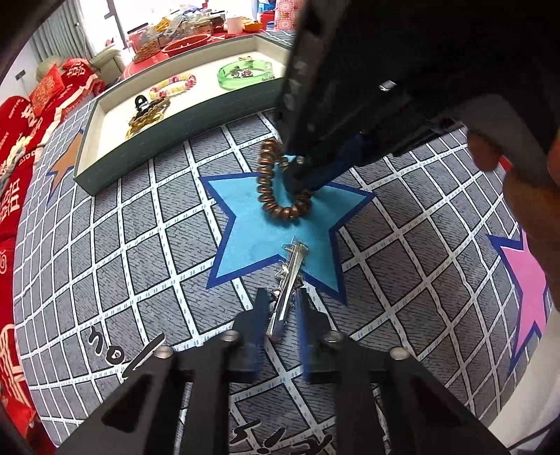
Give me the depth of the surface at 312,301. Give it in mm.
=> about 127 millimetres
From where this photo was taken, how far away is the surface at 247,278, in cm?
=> about 13.2 centimetres
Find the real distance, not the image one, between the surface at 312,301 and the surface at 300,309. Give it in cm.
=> about 2.6 centimetres
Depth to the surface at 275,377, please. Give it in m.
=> about 0.109 metres
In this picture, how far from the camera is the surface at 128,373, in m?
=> about 0.102 metres
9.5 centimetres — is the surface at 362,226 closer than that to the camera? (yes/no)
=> no
